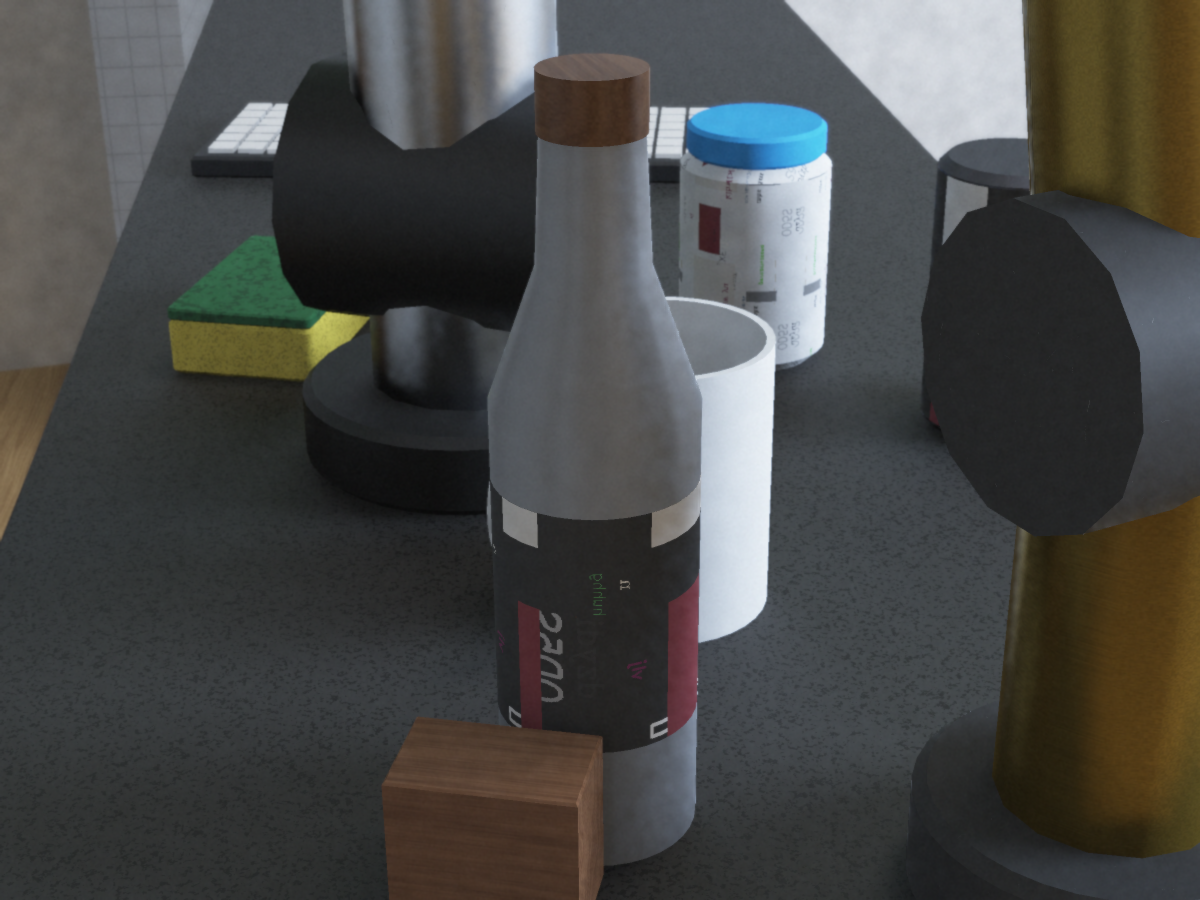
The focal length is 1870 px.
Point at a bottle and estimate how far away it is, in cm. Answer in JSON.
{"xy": [599, 467], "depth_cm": 49.7}
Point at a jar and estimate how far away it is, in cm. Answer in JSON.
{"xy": [758, 219], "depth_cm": 85.5}
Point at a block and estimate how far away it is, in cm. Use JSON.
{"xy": [494, 813], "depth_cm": 50.4}
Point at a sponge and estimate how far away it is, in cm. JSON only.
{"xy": [252, 321], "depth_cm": 87.6}
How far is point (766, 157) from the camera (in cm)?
84.5
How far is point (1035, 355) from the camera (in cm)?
44.6
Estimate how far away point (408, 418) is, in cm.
76.2
